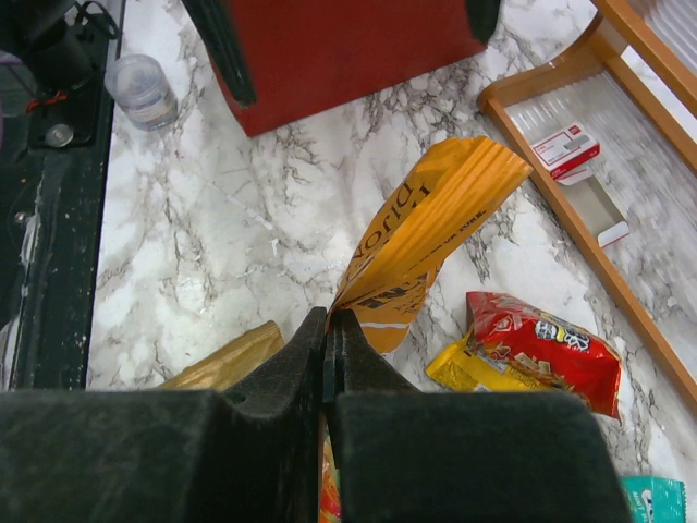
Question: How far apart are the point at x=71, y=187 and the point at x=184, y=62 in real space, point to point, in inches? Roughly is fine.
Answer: It comes to 8 inches.

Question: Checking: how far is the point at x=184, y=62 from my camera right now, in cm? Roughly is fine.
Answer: Around 52 centimetres.

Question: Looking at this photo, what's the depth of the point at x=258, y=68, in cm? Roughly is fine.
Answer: 39 centimetres.

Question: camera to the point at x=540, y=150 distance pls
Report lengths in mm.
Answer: Depth: 453 millimetres.

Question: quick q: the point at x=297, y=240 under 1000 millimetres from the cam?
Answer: Yes.

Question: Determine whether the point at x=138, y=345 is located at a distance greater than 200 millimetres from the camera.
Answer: Yes.

